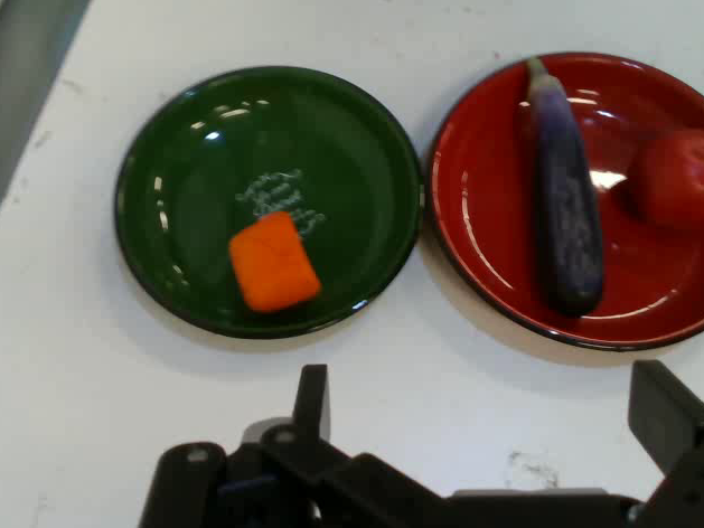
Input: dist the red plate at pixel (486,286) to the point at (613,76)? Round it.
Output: 0.22 meters
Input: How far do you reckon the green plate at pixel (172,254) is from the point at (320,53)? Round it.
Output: 0.22 meters
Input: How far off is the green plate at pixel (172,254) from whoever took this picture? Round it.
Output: 0.49 meters
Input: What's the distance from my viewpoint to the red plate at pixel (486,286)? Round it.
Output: 0.47 meters
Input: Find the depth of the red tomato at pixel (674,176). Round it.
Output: 0.48 meters
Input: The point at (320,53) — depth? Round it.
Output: 0.58 meters
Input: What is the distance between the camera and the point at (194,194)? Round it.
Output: 0.52 meters
